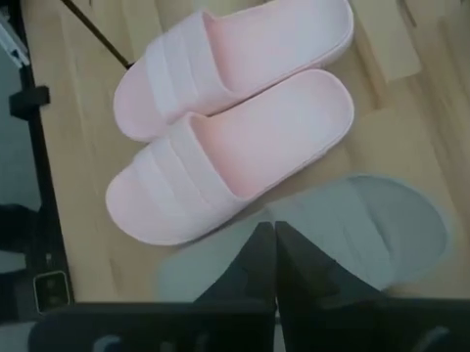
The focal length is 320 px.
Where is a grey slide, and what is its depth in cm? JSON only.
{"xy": [363, 216], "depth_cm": 25.1}
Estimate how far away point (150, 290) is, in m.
0.374
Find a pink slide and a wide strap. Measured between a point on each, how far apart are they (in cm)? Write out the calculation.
Pink slide: at (224, 155), depth ≈ 29.2 cm
Wide strap: at (190, 89), depth ≈ 28.9 cm
Offset in the image plane ≈ 6.8 cm
Depth offset = 29.2 − 28.9 = 0.3 cm
Distance = √(offset in the image plane² + depth offset²) = √(6.8² + 0.3²) = 6.8 cm
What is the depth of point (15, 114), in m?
0.447
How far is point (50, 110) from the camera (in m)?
0.438
